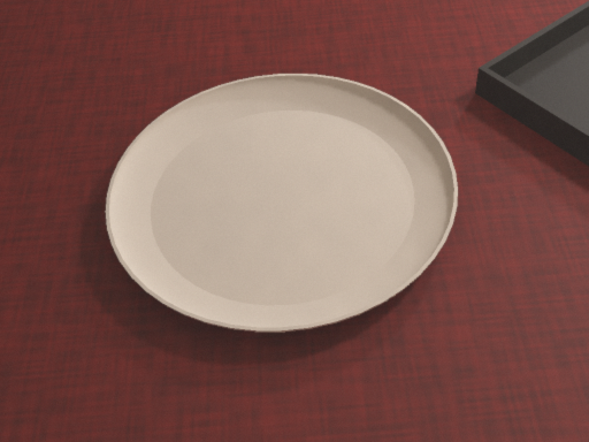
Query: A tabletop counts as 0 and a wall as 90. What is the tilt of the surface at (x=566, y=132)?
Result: approx. 90°
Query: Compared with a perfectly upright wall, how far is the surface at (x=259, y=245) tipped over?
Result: approx. 90°
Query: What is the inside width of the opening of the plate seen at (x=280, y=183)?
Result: approx. 21.6 cm
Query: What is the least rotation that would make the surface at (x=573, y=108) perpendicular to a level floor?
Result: approx. 90°
